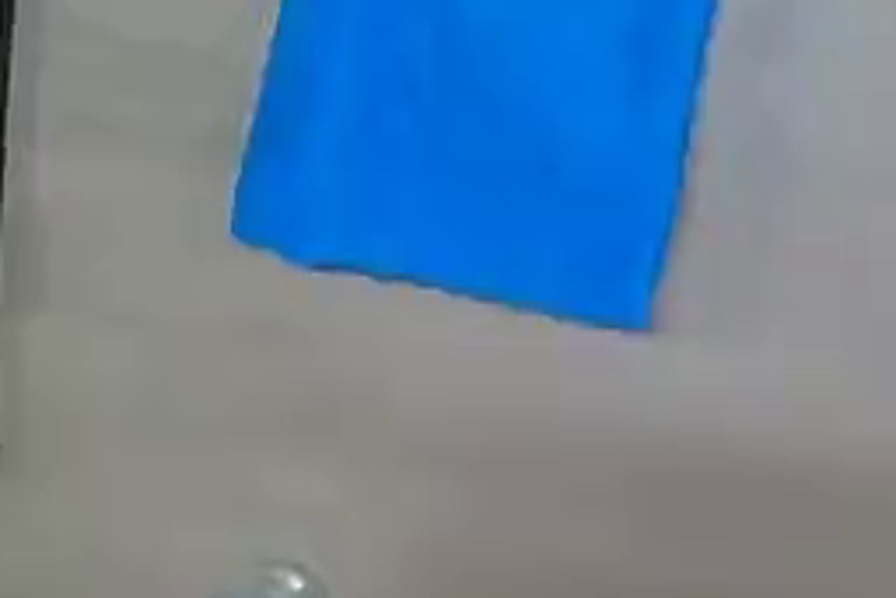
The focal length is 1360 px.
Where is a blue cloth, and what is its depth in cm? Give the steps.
Position in the image: (470, 120)
Edges: (279, 25), (687, 125)
Apparent size = sqrt((687 - 279)^2 + (125 - 25)^2) = 420 px
True size ≈ 18.0 cm
Depth = focal length * true size / apparent size = 1360 * 18.0 / 420 = 58.3 cm
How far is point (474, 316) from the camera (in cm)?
60.6
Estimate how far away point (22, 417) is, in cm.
62.4
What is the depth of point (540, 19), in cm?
57.4
